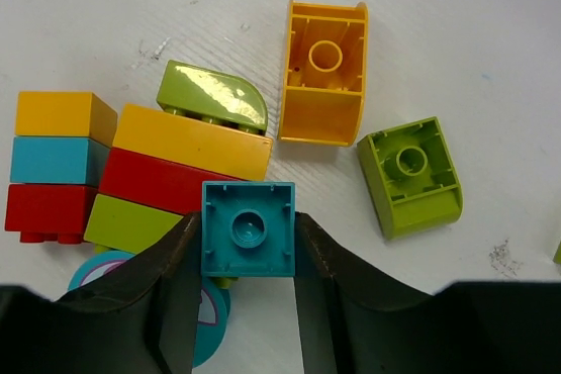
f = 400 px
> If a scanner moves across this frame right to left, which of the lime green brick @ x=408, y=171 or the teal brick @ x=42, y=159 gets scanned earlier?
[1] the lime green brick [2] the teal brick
1
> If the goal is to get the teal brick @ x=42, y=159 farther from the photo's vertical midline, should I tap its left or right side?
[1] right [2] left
1
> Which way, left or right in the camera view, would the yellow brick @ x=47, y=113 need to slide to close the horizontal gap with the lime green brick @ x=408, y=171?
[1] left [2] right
2
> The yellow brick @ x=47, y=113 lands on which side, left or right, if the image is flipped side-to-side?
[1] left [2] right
2
